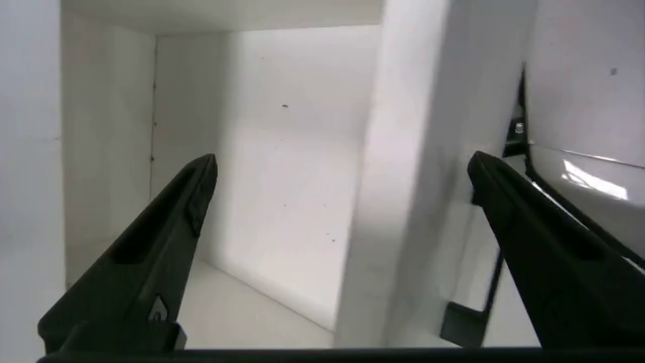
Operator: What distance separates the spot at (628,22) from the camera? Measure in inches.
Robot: 11.6 inches
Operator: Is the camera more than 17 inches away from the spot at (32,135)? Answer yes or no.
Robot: No
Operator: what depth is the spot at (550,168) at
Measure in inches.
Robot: 13.2 inches
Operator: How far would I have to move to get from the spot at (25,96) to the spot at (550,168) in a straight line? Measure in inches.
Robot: 17.5 inches
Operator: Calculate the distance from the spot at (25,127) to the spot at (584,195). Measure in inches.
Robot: 18.4 inches
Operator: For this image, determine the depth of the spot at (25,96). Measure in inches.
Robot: 8.2 inches
